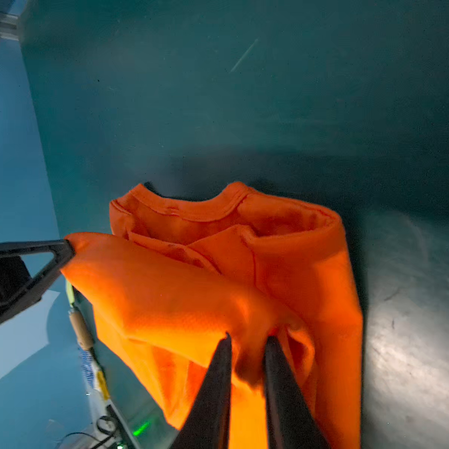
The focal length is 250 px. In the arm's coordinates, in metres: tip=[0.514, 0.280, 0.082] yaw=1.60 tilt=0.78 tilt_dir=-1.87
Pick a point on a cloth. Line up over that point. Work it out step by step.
Cloth: pixel (236, 264)
Where the gripper would land: (299, 303)
Gap right in the image ≈ -0.042 m
Gap up in the image ≈ 0.007 m
Image right, in the arm's axes = (cos(yaw), sin(yaw)) = (cos(1.60), sin(1.60)) = (-0.029, 1.000)
Image up, in the arm's axes = (-sin(yaw), cos(yaw)) = (-1.000, -0.029)
Move = gap right × image right + gap up × image up = -0.042 × (-0.029, 1.000) + 0.007 × (-1.000, -0.029) = (-0.006, -0.042) m
Goal = tip + move = (0.514, 0.280) + (-0.006, -0.042) = (0.508, 0.238) m
Length of the move = √((-0.006)² + (-0.042)²) = 0.042 m
Already lined up (within 0.02 m)? 0.042 ≥ 0.02, so no
